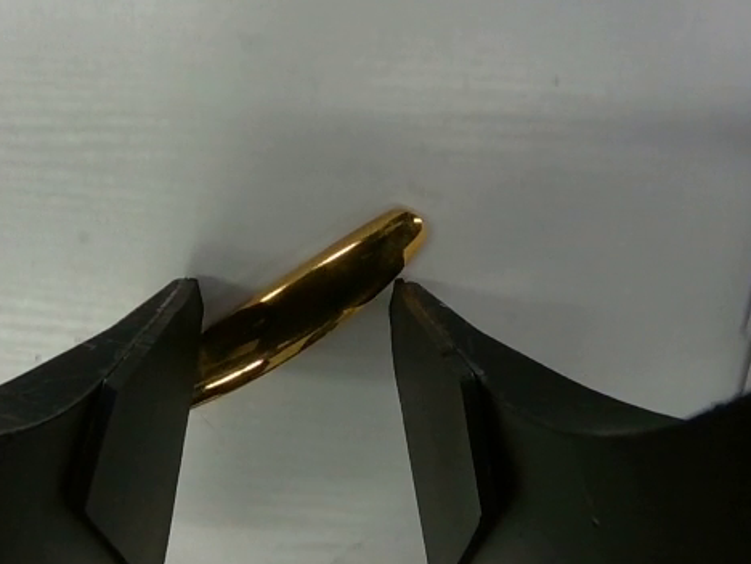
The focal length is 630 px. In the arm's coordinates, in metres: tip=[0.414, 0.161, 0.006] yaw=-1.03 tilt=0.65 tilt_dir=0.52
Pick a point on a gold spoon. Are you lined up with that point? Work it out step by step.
Gold spoon: at (328, 288)
Spot straight below the gripper: (293, 294)
Gap right in the image ≈ 0.007 m
Gap up in the image ≈ 0.003 m
Image right, in the arm's axes = (cos(yaw), sin(yaw)) = (cos(-1.03), sin(-1.03)) = (0.515, -0.857)
Image up, in the arm's axes = (-sin(yaw), cos(yaw)) = (0.857, 0.515)
Move = gap right * image right + gap up * image up = 0.007 * (0.515, -0.857) + 0.003 * (0.857, 0.515) = (0.006, -0.004) m
Target = tip + move = (0.414, 0.161) + (0.006, -0.004) = (0.420, 0.157) m
Length of the move = sqrt(0.006^2 + (-0.004)^2) = 0.007 m
Lined up (within 0.02 m)? 0.007 < 0.02, so yes
